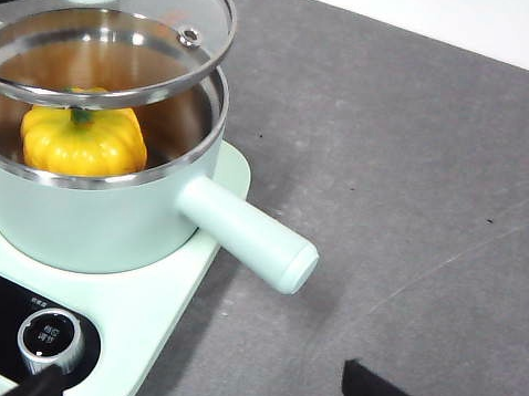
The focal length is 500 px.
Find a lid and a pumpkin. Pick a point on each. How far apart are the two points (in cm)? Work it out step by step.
Lid: pixel (144, 48), depth ≈ 33.6 cm
Pumpkin: pixel (78, 142), depth ≈ 31.5 cm
Gap across the image ≈ 7.9 cm
Depth gap = 33.6 - 31.5 = 2.1 cm
Total distance = √(gap across the image² + depth gap²) = √(7.9² + 2.1²) = 8.2 cm
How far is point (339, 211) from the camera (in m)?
0.447
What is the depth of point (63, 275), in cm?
31.4
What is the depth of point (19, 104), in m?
0.329
